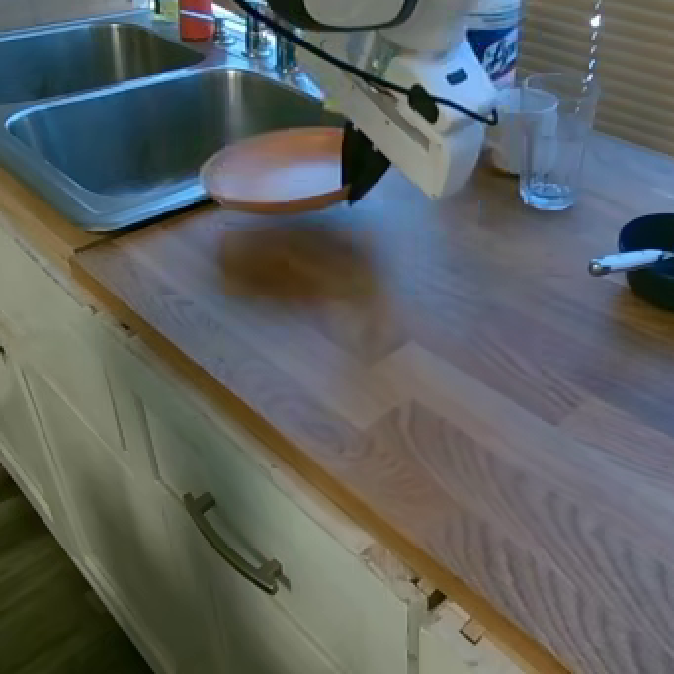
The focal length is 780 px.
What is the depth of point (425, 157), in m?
0.633
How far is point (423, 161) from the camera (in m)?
0.636
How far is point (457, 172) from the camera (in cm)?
61.5
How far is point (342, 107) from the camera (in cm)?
68.3
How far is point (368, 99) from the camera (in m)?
0.654
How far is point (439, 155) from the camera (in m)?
0.610
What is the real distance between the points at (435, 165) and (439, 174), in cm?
0.9
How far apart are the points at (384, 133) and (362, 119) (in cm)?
2.7
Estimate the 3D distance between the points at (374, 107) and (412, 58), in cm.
8.8
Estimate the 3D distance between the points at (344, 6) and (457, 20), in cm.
9.4
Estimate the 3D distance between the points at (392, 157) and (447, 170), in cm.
7.0
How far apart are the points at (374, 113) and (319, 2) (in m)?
0.167
